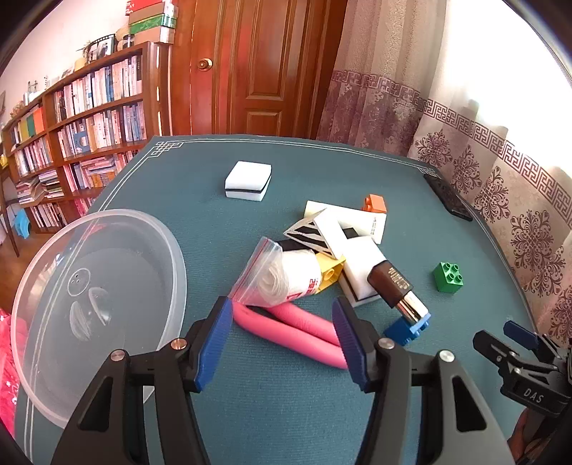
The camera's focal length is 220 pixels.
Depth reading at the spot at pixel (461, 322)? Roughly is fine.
Approximately 18 centimetres

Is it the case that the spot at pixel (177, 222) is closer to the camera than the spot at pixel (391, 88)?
Yes

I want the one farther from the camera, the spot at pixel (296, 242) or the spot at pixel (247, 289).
The spot at pixel (296, 242)

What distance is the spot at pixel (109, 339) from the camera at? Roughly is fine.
Approximately 13 centimetres

